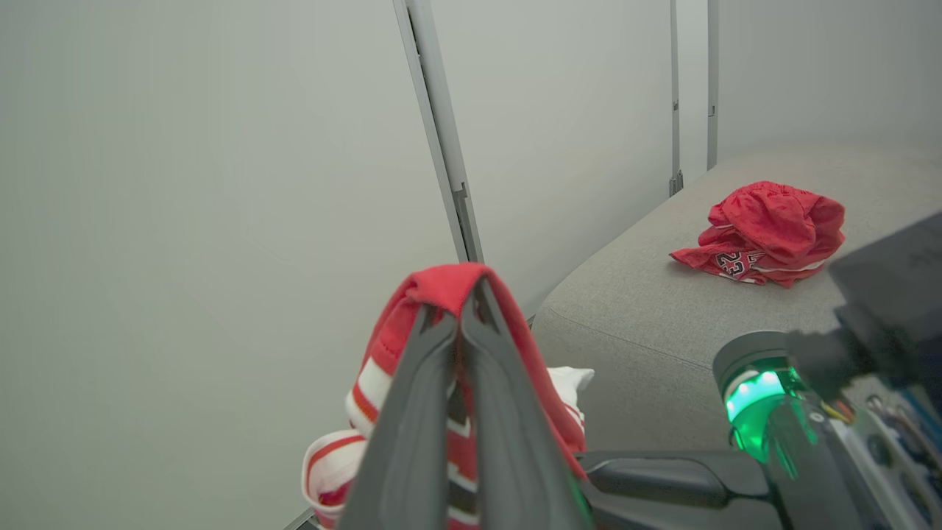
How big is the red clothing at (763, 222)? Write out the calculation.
Real span: about 12.7 cm
Opposite edges: (748, 281), (774, 182)
Span in the image = sqrt((774 - 748)^2 + (281 - 182)^2) = 102 px
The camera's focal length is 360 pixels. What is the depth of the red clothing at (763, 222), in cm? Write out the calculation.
Distance from the camera = focal length * real span / span in the image = 360 * 12.7 / 102 = 44.8 cm
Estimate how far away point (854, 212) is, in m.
0.544
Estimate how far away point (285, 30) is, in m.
0.502
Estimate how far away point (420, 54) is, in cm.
66.4
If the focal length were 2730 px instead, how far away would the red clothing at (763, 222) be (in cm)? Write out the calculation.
Distance from the camera = focal length * real span / span in the image = 2730 * 12.7 / 102 = 339.9 cm
